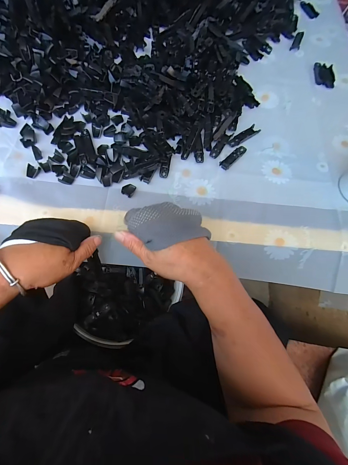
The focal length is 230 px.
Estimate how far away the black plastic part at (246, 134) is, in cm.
41.4
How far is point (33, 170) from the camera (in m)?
0.381
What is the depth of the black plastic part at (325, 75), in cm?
48.1
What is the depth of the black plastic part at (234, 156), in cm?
39.9
